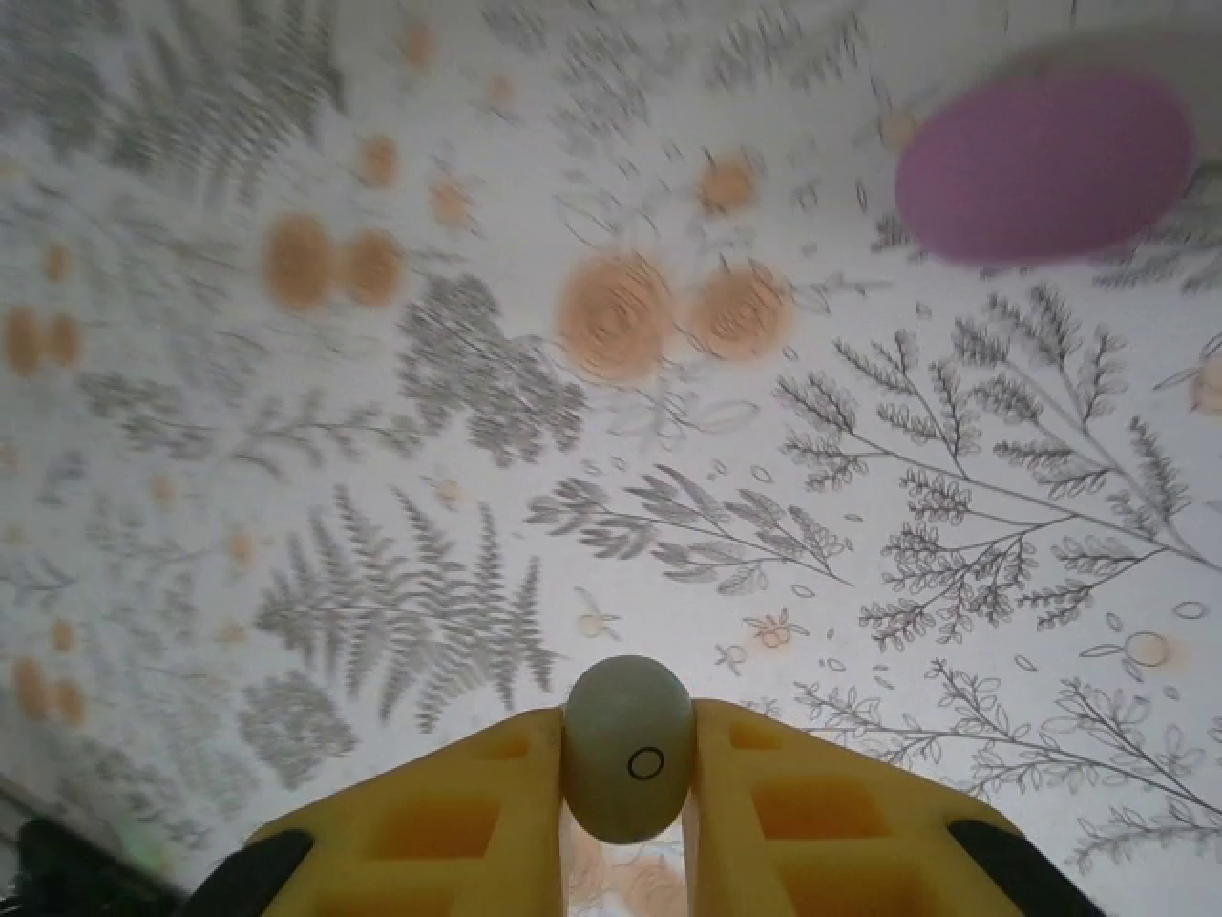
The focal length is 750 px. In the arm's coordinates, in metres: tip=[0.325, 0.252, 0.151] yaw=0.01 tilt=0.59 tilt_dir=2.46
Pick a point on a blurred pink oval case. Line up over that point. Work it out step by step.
Blurred pink oval case: at (1043, 163)
Where the gripper would land: (626, 742)
Error right in the image ≈ 0.049 m
Error up in the image ≈ 0.095 m
Image right, in the arm's axes = (cos(yaw), sin(yaw)) = (cos(0.01), sin(0.01)) = (1.000, 0.010)
Image up, in the arm's axes = (-sin(yaw), cos(yaw)) = (-0.010, 1.000)
Move = error right × image right + error up × image up = 0.049 × (1.000, 0.010) + 0.095 × (-0.010, 1.000) = (0.048, 0.095) m
Target = tip + move = (0.325, 0.252) + (0.048, 0.095) = (0.373, 0.347) m
Length of the move = √(0.048² + 0.095²) = 0.106 m
Already lined up (within 0.02 m)? 0.106 ≥ 0.02, so no
